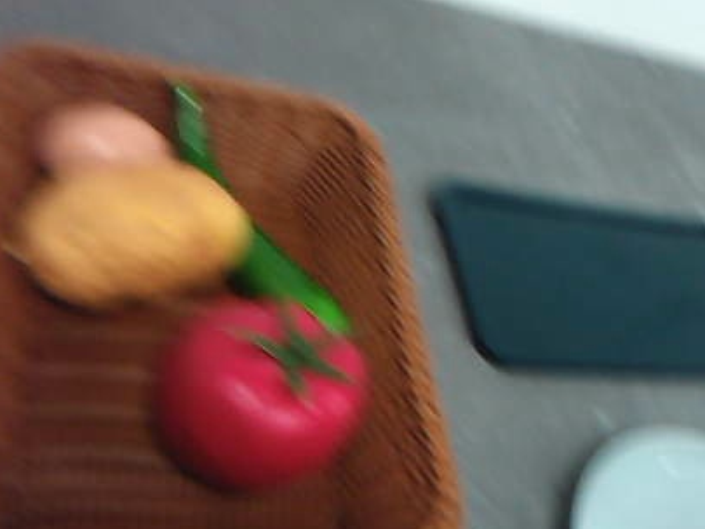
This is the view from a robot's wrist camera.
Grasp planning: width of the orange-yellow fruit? ~6.2cm
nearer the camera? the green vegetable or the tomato The tomato
